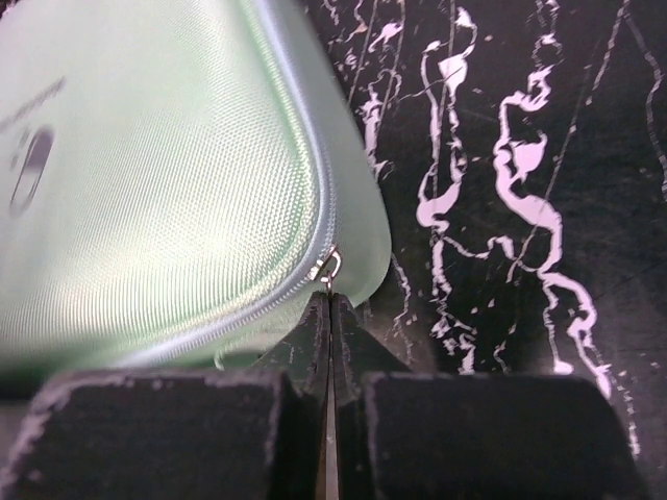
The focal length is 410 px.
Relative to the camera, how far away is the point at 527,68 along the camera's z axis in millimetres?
199

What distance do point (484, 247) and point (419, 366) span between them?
0.213ft

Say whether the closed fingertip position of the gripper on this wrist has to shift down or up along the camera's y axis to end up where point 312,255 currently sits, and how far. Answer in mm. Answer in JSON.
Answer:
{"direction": "up", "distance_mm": 19}

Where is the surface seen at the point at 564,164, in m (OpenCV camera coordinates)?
(0.104, -0.042, 0.186)

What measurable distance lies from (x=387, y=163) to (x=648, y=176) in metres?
0.118

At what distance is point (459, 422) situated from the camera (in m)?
0.032

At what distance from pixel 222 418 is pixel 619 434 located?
0.032 metres

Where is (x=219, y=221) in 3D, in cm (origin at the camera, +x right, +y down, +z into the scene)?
(-3.9, -1.1, 13.6)

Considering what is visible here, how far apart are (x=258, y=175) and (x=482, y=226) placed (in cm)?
11.5

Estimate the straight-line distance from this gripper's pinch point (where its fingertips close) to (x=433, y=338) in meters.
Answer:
0.070

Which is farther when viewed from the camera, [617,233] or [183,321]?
[617,233]

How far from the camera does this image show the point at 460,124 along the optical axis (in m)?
0.208

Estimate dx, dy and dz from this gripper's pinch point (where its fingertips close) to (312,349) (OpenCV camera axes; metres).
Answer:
(-0.004, 0.002, -0.055)

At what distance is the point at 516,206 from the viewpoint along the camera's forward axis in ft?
0.627

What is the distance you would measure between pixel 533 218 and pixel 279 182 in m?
0.123

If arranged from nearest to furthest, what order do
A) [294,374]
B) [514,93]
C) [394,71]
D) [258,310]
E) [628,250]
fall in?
[294,374], [258,310], [628,250], [514,93], [394,71]

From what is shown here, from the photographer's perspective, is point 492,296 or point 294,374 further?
point 492,296

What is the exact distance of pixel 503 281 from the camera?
7.40 inches

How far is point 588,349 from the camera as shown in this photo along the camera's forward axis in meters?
0.171

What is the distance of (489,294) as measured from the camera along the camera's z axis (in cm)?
19.0

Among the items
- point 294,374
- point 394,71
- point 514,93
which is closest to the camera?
point 294,374

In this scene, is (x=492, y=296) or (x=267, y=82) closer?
(x=267, y=82)

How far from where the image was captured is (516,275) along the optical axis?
0.186m

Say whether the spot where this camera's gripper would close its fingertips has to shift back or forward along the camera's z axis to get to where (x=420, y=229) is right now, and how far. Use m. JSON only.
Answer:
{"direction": "forward", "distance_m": 0.058}

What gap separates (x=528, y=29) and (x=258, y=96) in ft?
0.496

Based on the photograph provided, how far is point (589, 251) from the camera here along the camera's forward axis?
0.176 metres

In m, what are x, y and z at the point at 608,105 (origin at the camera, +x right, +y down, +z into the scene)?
(0.122, -0.067, 0.182)
